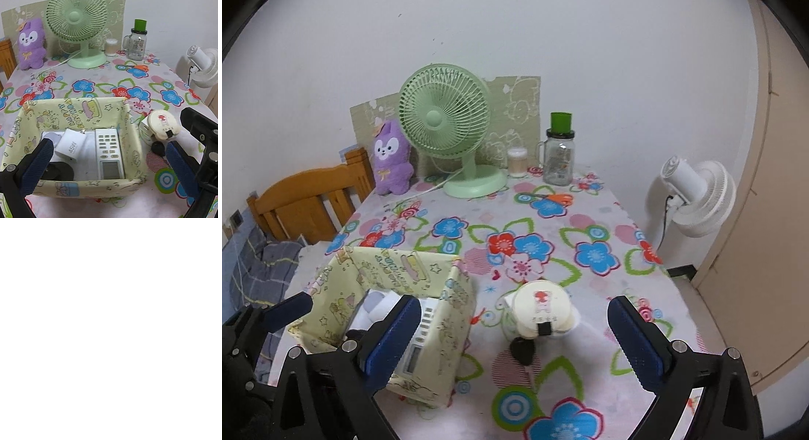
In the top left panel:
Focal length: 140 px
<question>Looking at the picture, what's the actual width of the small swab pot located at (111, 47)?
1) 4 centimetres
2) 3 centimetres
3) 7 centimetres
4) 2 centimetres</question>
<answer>3</answer>
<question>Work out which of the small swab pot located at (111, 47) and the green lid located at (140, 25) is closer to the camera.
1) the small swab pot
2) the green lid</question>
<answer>2</answer>
